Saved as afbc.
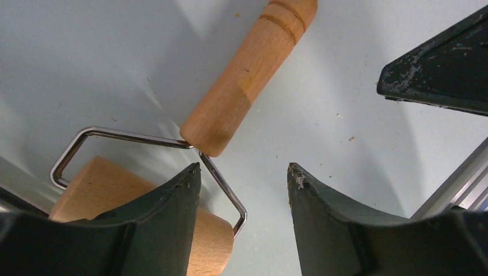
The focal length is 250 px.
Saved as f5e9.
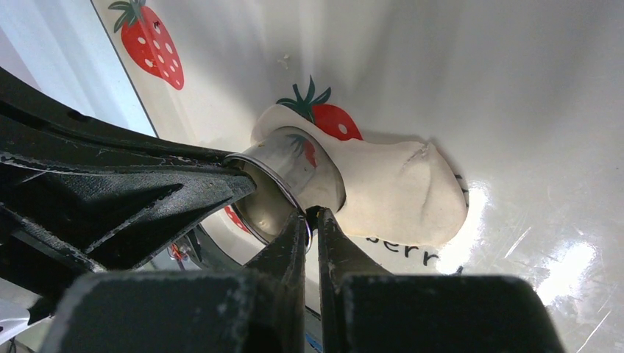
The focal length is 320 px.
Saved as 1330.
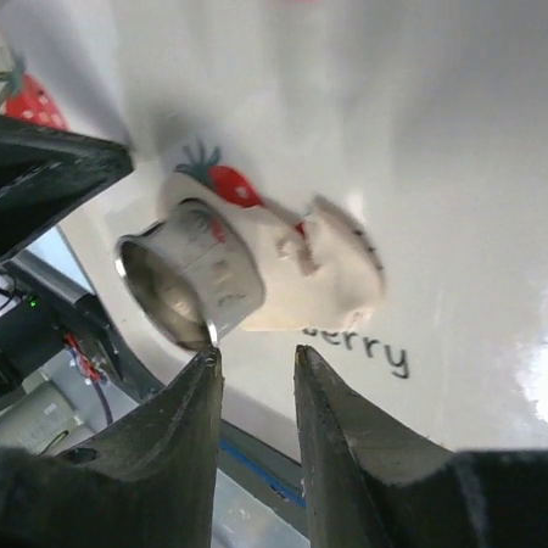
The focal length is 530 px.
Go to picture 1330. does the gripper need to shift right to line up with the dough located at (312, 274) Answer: Yep
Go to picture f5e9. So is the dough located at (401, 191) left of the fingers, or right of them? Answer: Right
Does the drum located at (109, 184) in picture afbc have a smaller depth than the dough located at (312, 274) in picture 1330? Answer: Yep
